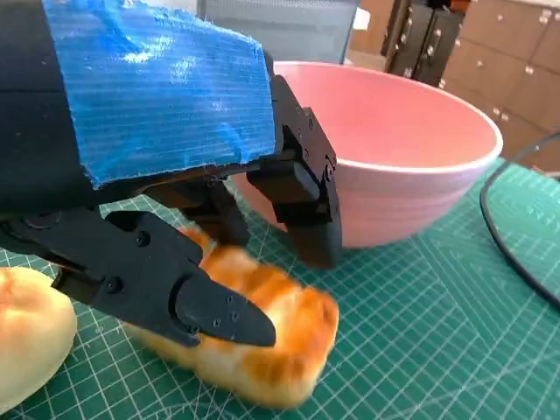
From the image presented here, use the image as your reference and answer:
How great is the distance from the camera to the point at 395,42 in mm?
3020

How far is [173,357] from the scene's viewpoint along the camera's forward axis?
163 mm

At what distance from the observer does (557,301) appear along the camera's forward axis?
0.23 m

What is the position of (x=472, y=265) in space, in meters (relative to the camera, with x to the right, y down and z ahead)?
(0.145, 0.040, 0.255)

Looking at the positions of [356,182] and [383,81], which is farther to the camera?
[383,81]

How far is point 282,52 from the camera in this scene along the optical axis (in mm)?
1029

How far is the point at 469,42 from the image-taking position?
2239 millimetres

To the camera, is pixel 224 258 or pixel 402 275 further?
pixel 402 275

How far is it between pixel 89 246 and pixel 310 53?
108.8cm

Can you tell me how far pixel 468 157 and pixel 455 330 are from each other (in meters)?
0.12

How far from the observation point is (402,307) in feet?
0.71

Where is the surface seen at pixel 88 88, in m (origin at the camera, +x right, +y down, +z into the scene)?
(-0.029, -0.019, 0.052)

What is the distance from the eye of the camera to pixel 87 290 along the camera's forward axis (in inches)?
2.89

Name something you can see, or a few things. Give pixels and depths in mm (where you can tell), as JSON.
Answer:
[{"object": "pink bowl", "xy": [402, 166]}, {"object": "bread", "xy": [290, 343], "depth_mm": 142}]

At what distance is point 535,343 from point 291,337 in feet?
0.54

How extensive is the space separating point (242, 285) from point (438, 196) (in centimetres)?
11.0

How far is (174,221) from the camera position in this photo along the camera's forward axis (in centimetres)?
26.0

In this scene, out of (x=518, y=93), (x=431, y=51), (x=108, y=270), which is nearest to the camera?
(x=108, y=270)
